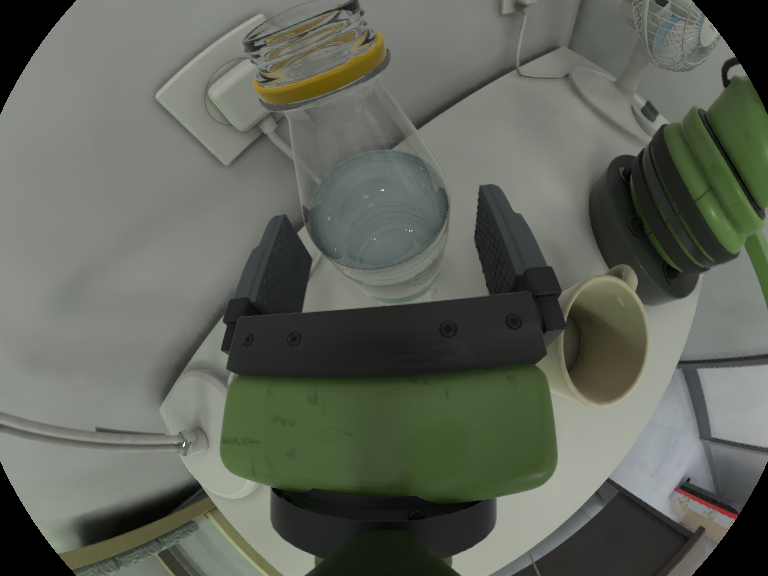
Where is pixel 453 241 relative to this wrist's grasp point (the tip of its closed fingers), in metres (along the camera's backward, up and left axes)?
(-0.104, 0.011, -0.066)

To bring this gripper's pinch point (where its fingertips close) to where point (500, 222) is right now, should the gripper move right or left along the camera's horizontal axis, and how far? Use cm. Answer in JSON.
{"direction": "right", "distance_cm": 4.5}

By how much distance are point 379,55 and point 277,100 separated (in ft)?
0.07

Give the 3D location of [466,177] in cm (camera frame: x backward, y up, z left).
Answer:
(-24.5, 11.8, -8.8)

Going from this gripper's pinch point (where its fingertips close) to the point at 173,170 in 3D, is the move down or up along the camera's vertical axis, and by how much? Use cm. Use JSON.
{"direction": "up", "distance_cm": 5.1}

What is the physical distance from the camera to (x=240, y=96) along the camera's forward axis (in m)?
0.10

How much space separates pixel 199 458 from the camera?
202mm

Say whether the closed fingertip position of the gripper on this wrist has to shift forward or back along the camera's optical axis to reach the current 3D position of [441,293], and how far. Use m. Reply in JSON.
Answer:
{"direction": "forward", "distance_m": 0.095}

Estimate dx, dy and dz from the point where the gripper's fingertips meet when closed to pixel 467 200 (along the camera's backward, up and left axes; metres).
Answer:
(-0.111, 0.056, -0.085)

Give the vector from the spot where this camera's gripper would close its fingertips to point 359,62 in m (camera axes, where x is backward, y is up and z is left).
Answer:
(0.093, 0.010, 0.005)

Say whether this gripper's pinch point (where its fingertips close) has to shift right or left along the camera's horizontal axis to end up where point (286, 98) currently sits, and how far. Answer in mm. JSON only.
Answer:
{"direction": "left", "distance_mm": 19}

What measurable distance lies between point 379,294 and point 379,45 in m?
0.12

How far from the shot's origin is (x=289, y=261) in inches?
4.76

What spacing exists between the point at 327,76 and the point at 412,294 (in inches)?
4.78

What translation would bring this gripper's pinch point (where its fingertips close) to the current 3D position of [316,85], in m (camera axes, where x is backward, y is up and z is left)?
(0.092, 0.005, 0.013)

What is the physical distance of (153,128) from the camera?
0.295 feet

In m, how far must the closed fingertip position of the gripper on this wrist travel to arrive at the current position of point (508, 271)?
0.07

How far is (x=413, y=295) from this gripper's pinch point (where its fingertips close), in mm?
46

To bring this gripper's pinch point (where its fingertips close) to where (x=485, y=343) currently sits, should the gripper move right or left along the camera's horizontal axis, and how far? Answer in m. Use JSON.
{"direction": "right", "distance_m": 0.025}

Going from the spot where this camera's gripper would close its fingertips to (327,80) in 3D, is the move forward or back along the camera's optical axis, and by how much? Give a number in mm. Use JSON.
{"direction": "back", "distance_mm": 92}
